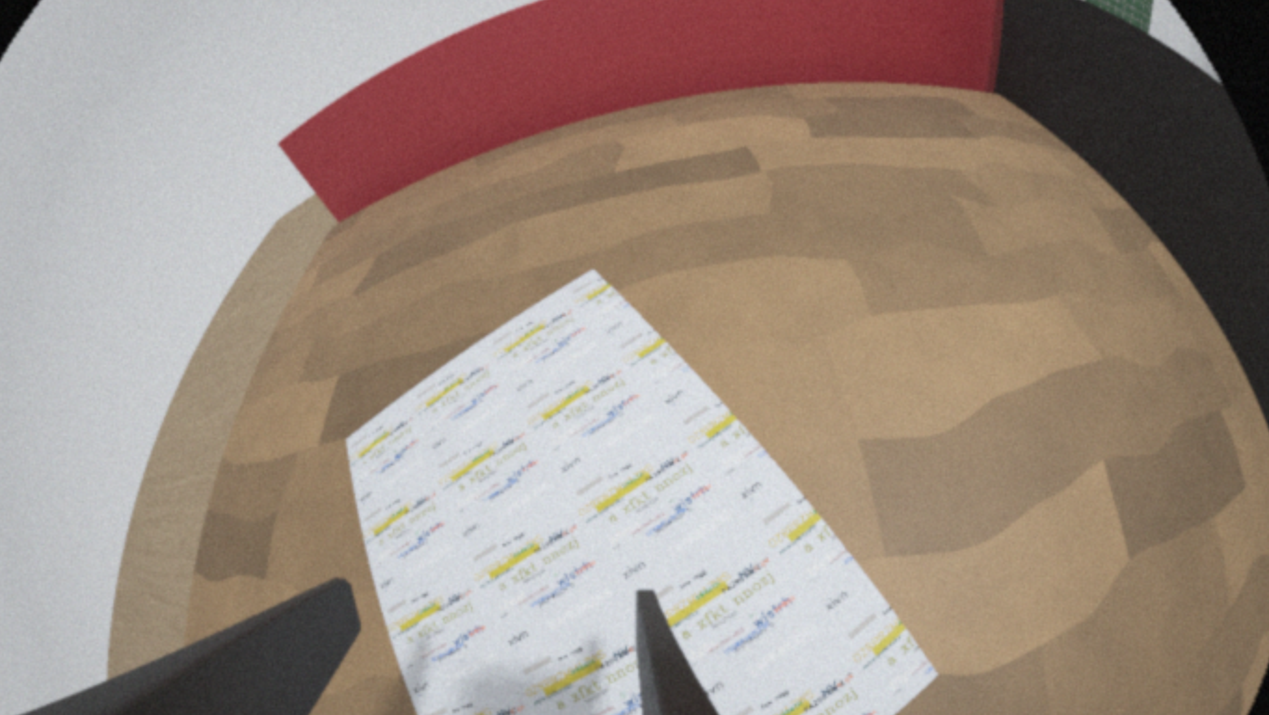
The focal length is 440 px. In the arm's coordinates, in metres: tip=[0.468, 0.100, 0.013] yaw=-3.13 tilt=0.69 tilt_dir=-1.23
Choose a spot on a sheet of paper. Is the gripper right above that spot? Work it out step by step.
Sheet of paper: at (553, 559)
Spot straight below the gripper: (596, 635)
Error right in the image: about -0.020 m
Error up in the image: about 0.035 m
Image right, in the arm's axes = (cos(yaw), sin(yaw)) = (cos(-3.13), sin(-3.13)) = (-1.000, -0.012)
Image up, in the arm's axes = (-sin(yaw), cos(yaw)) = (0.012, -1.000)
Move = error right * image right + error up * image up = -0.020 * (-1.000, -0.012) + 0.035 * (0.012, -1.000) = (0.020, -0.035) m
New position = tip + move = (0.468, 0.100) + (0.020, -0.035) = (0.488, 0.065) m
Distance to move = sqrt(0.020^2 + (-0.035)^2) = 0.040 m
Lined up (within 0.02 m)? 0.040 >= 0.02, so no
